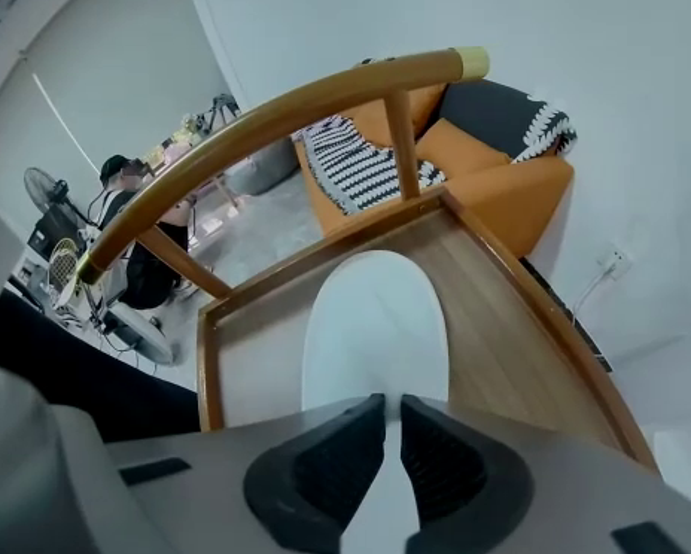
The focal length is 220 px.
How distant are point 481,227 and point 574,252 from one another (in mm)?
633

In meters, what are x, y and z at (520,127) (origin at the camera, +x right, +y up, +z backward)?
(0.453, 0.425, -0.433)

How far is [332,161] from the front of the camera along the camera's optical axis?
93.0cm

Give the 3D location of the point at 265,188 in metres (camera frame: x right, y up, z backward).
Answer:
(-0.636, 0.687, -1.713)

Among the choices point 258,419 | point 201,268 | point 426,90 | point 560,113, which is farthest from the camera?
point 426,90

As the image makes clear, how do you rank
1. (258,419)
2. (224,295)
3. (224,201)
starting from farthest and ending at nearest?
(224,201) → (224,295) → (258,419)

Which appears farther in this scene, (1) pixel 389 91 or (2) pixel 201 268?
(2) pixel 201 268

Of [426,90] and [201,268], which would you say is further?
[426,90]

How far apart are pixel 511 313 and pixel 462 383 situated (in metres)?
0.066

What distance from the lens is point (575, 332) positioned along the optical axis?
102mm

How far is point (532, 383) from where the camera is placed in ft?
0.355

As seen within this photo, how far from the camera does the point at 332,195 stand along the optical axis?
0.792 meters

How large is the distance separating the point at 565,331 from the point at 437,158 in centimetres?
72.0

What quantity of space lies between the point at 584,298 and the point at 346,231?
2.596ft

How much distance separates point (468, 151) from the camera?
575mm

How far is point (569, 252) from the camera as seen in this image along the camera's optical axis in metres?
0.485

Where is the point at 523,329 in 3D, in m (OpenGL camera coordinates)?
(0.128, -0.038, -0.128)

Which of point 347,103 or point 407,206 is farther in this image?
point 407,206

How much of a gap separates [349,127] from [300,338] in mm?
1245

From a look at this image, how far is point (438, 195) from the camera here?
0.212 meters

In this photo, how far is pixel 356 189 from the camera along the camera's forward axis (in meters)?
0.757

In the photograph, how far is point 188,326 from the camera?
4.323 feet

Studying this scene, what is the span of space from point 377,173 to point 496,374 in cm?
77.9
